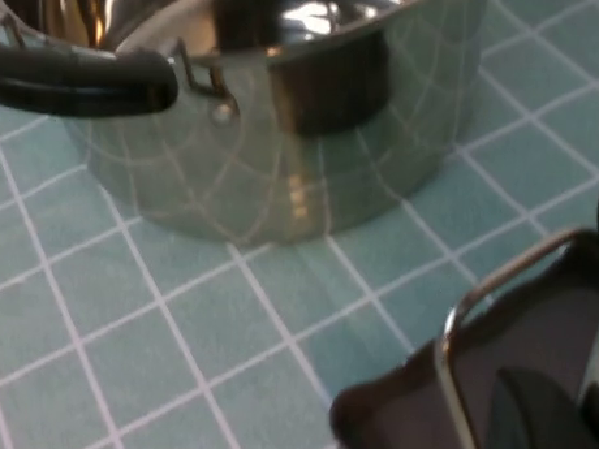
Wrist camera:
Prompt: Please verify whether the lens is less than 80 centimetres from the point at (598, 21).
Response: yep

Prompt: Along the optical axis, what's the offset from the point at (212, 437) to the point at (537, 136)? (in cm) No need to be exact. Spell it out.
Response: eight centimetres

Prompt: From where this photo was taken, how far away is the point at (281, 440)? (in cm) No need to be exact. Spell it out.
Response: thirty-one centimetres

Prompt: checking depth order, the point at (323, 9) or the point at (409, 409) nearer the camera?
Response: the point at (409, 409)

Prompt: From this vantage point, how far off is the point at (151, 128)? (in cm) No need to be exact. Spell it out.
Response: thirty-one centimetres

